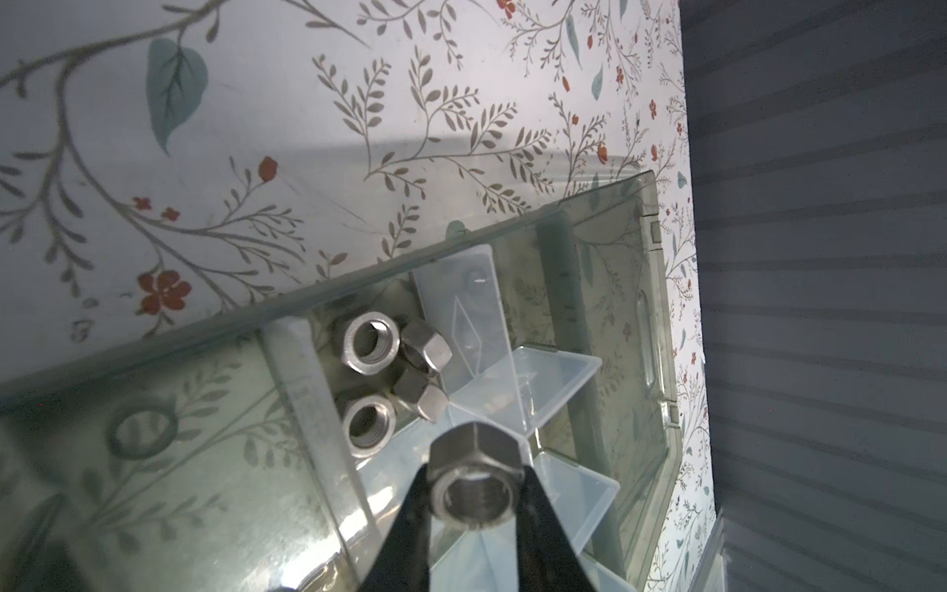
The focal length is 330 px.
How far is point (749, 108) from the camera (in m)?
0.40
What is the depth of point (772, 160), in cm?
39.1
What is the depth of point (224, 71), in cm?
11.3
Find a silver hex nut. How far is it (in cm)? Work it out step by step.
Location: (477, 451)
Endpoints: (460, 525), (487, 423)
Size in pixels = √((487 − 460)² + (525 − 423)²) = 106 px
Actual size ≈ 2.8 cm
Depth = focal length × actual size ÷ size in pixels = 330 × 2.8 ÷ 106 = 8.7 cm
